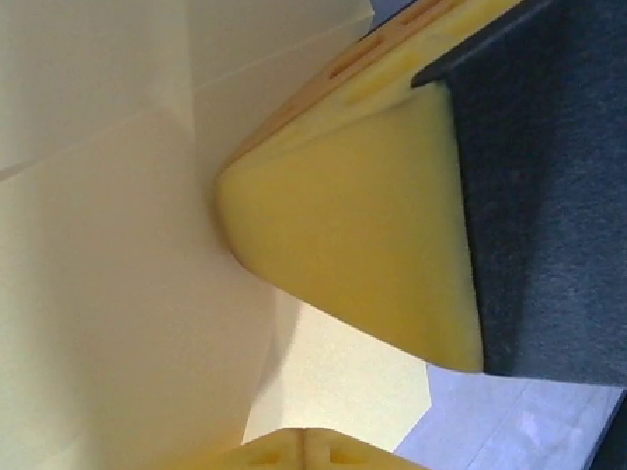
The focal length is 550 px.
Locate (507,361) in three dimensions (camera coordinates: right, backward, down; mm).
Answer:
(22, -64, 15)

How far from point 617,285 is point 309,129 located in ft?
0.123

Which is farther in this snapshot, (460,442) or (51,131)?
(460,442)

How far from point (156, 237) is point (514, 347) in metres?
0.048

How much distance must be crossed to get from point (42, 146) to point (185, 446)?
0.164 ft

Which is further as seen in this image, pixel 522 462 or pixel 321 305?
pixel 522 462

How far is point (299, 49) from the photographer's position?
91 millimetres

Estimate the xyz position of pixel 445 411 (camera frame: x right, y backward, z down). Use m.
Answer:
(0.036, -0.149, 0.048)

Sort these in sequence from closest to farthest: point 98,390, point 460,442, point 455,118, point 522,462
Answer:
point 455,118 < point 98,390 < point 460,442 < point 522,462

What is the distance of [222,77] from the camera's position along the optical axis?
80 millimetres

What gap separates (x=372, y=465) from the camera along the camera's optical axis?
7.6 cm

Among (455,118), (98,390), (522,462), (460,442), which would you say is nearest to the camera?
(455,118)

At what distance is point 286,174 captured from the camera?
0.067 metres

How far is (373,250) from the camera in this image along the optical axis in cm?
6.3

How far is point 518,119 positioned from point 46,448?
0.219ft

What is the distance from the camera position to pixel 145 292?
76 millimetres

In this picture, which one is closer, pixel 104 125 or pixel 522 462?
pixel 104 125

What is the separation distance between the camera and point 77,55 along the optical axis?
0.211ft

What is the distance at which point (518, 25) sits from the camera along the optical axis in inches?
1.91

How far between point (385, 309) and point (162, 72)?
0.139ft

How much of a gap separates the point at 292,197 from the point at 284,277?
0.046 ft

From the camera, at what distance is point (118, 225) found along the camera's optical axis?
2.81 inches

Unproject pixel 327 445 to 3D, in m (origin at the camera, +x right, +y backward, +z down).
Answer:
(0.002, -0.082, 0.032)
